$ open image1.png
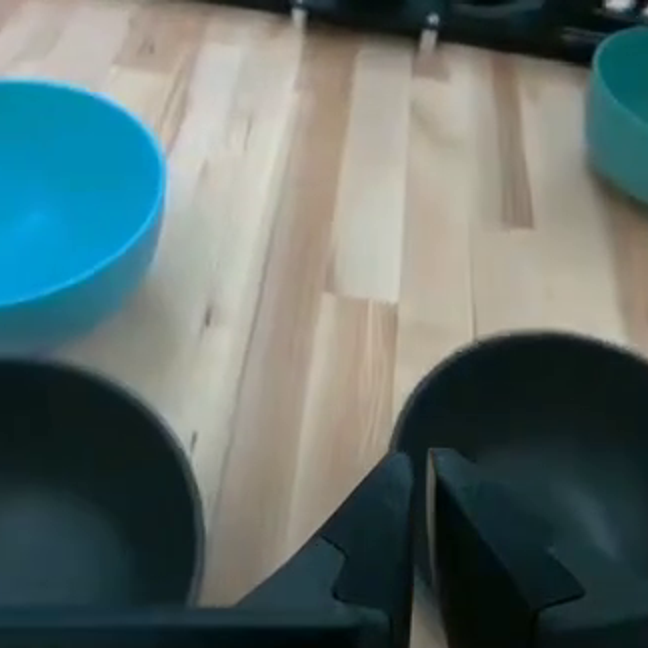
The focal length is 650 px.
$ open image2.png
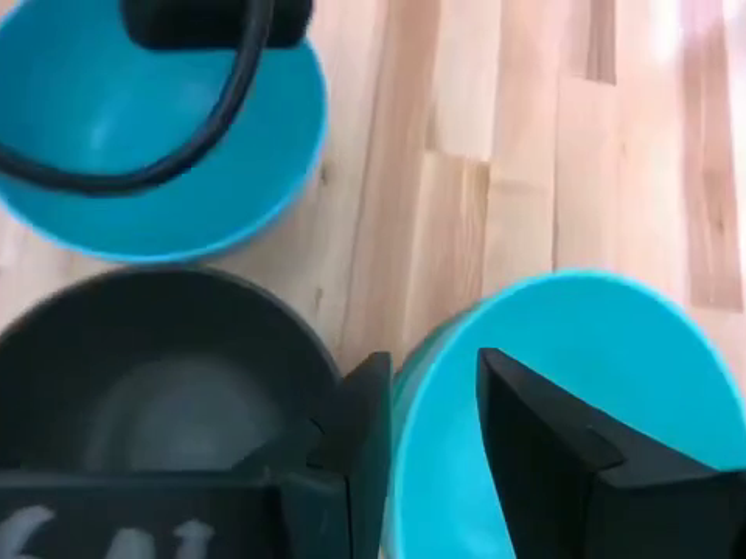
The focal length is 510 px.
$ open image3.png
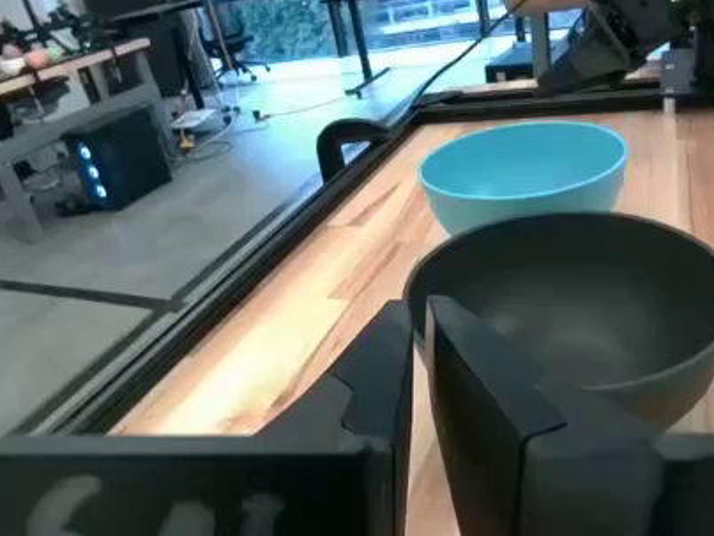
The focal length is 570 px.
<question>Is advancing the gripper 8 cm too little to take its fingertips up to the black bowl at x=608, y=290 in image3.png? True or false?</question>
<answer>True.</answer>
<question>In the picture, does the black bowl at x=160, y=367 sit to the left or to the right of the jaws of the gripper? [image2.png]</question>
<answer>Left.</answer>
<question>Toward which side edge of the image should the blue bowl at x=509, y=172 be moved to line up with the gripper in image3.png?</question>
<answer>Left.</answer>
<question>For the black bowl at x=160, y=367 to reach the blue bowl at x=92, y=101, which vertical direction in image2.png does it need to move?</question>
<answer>Up.</answer>
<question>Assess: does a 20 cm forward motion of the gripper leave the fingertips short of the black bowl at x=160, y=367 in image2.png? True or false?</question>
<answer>False.</answer>
